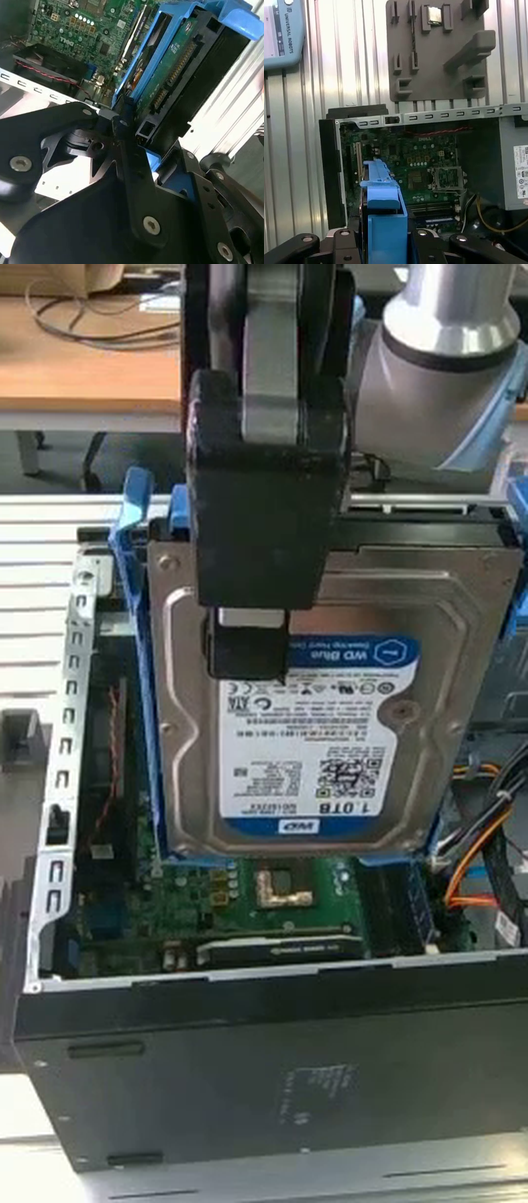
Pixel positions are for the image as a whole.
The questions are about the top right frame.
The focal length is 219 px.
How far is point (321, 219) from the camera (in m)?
0.474
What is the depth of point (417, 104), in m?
0.475
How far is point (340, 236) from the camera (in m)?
0.109
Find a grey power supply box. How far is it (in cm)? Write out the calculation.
Pixel: (520, 164)
Edge pixels: (500, 117), (500, 207)
Apparent span = 207 - 117 = 90 px
Real span ≈ 13.6 cm
Depth = focal length · real span / apparent span = 219 · 13.6 / 90 = 33.1 cm
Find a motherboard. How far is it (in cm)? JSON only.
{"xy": [411, 164], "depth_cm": 44.8}
